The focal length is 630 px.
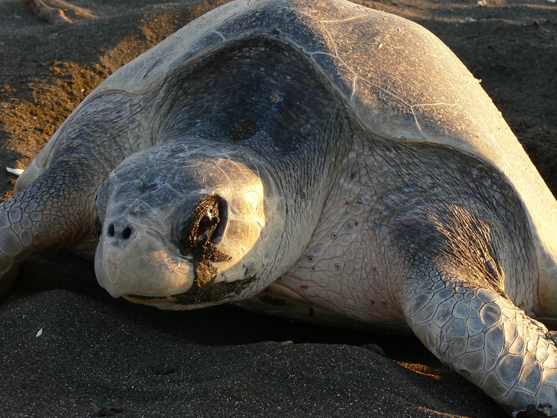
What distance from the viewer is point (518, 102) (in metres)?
4.45

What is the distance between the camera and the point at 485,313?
6.44 ft

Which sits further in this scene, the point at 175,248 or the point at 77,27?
the point at 77,27

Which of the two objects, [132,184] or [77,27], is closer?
[132,184]

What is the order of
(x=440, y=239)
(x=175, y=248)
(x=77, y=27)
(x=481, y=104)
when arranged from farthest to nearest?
1. (x=77, y=27)
2. (x=481, y=104)
3. (x=440, y=239)
4. (x=175, y=248)

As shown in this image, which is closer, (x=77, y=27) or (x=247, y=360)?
(x=247, y=360)

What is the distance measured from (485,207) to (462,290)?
0.55 m

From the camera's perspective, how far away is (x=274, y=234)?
6.76ft

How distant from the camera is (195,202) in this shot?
175cm

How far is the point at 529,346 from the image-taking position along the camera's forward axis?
196 centimetres

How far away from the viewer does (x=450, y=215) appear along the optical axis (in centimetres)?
234

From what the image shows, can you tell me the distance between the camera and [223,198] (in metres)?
1.83

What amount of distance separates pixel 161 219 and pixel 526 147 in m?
2.80

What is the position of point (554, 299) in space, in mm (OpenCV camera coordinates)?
(1159, 379, 2617)

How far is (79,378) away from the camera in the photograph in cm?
196

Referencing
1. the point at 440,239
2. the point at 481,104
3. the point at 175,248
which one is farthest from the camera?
the point at 481,104

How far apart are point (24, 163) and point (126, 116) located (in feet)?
3.44

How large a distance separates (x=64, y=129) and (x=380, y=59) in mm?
1522

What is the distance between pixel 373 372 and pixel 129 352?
0.80m

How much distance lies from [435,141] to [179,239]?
1.10 m

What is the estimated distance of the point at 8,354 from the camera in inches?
80.5

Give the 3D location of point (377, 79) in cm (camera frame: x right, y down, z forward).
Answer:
(38, -50, 241)

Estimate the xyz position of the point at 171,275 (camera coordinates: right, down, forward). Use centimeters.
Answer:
(-29, 18, 174)
